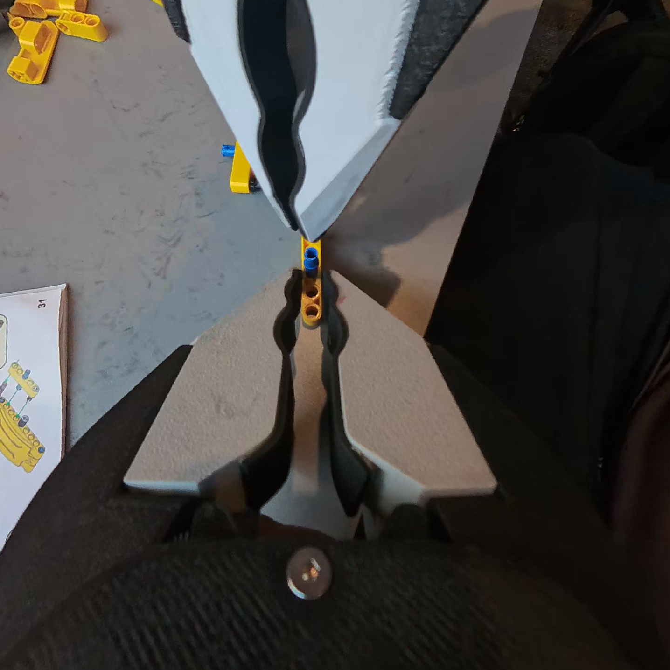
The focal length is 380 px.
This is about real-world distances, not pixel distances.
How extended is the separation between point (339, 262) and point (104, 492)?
0.377 ft

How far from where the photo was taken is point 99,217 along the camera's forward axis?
0.505 ft

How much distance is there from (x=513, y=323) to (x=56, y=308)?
0.243 m

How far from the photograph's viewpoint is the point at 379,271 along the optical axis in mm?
155

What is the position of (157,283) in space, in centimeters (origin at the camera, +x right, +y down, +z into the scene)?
(-7.4, -2.2, 14.9)

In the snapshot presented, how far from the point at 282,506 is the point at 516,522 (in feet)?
0.300

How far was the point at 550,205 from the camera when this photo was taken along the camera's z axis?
0.247 m

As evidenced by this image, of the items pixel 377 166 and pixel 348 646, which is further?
pixel 377 166

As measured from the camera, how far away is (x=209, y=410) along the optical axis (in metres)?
0.078

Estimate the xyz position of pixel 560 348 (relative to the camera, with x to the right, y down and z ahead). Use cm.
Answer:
(13.6, 0.7, 23.8)

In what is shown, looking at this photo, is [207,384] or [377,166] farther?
[377,166]

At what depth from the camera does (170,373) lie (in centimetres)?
8.5

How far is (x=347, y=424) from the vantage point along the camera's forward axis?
0.076 m

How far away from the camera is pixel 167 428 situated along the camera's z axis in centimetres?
7.4

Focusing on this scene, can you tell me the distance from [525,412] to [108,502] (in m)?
0.236

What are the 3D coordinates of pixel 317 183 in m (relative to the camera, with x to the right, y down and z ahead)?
(-0.005, -0.043, 0.103)

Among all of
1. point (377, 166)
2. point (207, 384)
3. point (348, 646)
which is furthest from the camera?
point (377, 166)

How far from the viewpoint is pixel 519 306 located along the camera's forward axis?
0.241 metres

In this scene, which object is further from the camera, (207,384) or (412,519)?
(207,384)

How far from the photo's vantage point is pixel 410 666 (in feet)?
0.149

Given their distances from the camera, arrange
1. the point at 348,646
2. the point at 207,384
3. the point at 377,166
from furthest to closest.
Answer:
the point at 377,166
the point at 207,384
the point at 348,646

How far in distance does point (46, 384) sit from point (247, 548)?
12.9 cm
